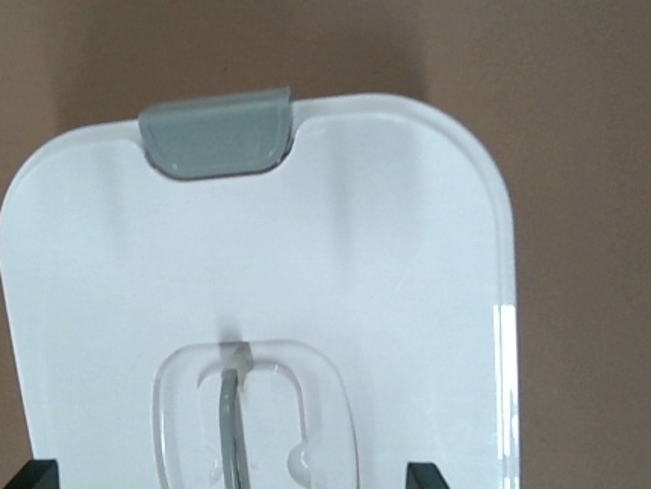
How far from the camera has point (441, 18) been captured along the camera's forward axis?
0.382 metres

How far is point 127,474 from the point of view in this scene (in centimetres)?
28.0

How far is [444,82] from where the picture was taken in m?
0.388

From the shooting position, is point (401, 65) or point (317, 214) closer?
point (317, 214)

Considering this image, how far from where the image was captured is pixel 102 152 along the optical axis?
0.820ft

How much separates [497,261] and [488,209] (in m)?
0.022

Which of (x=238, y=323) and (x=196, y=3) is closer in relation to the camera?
(x=238, y=323)

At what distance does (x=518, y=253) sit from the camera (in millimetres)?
402

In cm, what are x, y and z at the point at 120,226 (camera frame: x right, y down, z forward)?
(-9.2, -0.8, 25.5)

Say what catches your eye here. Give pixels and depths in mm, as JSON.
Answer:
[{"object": "clip", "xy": [220, 130], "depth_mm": 241}, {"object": "handle", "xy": [236, 465], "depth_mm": 268}]

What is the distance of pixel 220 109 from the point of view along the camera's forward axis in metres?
0.240

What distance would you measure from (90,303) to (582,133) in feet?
1.025

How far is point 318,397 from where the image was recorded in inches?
10.42

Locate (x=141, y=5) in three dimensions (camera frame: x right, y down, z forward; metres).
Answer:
(-0.125, -0.162, 0.392)

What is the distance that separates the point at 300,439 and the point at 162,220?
0.390 feet

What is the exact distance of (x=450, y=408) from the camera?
0.260 metres

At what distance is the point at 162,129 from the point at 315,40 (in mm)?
180

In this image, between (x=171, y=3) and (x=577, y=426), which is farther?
(x=577, y=426)
